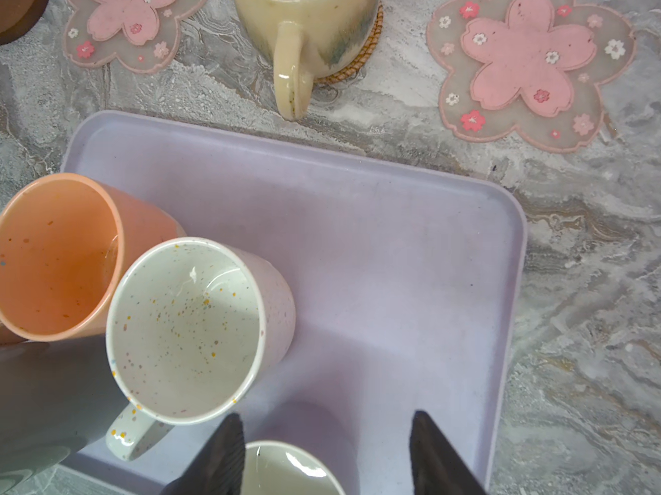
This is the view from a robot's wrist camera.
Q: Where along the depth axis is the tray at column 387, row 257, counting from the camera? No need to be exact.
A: approximately 0.26 m
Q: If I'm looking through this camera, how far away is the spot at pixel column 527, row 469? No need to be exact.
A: approximately 0.24 m
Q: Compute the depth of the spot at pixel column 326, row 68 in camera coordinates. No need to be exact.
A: approximately 0.24 m
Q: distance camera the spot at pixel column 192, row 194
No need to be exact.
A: approximately 0.29 m
